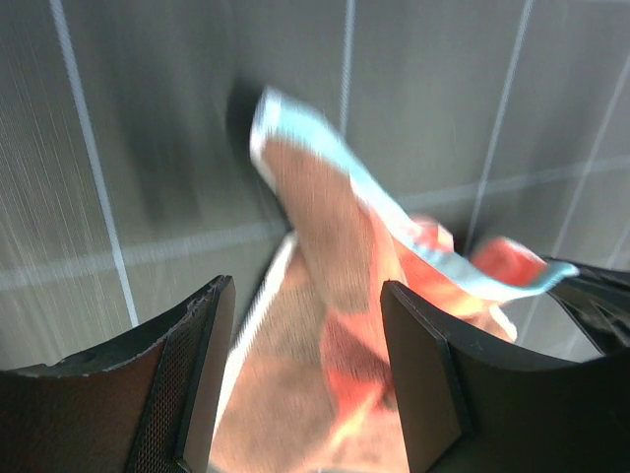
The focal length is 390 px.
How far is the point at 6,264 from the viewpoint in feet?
0.47

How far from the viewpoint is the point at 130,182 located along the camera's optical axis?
0.487 feet

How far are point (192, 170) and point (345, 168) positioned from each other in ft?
0.21

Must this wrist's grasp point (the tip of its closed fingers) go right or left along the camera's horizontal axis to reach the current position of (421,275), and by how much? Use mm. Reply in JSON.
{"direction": "right", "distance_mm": 57}

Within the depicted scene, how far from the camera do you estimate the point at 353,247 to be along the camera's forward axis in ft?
0.56

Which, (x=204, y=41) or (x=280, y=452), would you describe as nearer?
(x=204, y=41)

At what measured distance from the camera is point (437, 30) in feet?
0.58

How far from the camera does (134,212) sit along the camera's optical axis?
0.505ft

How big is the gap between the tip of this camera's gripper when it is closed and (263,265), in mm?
50

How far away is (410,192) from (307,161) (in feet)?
0.25

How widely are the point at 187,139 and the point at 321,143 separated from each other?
54mm

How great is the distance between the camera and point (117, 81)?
13.2 centimetres

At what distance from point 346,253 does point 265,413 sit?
0.13 metres

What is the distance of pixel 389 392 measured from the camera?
24.6cm

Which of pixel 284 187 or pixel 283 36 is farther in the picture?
pixel 284 187

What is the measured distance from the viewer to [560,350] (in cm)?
42.0

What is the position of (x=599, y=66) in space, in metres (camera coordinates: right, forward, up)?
(0.176, 0.237, 0.107)

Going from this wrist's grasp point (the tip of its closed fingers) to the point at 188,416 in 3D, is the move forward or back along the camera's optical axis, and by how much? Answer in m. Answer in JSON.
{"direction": "back", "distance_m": 0.055}

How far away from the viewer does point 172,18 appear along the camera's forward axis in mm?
131

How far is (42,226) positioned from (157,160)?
48 mm

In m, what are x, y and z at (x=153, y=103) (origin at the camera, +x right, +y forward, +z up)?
(-0.059, 0.140, 0.049)

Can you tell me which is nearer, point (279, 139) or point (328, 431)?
point (279, 139)

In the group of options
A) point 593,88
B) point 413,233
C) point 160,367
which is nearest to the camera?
point 160,367

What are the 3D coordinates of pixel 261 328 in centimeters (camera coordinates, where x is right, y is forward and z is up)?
(-2.9, 20.7, -4.8)

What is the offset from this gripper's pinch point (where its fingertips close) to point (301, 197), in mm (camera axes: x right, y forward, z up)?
(-3, 21, 36)

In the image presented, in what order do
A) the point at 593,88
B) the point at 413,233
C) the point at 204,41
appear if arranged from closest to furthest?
the point at 204,41, the point at 413,233, the point at 593,88

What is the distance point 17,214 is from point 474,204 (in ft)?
0.77
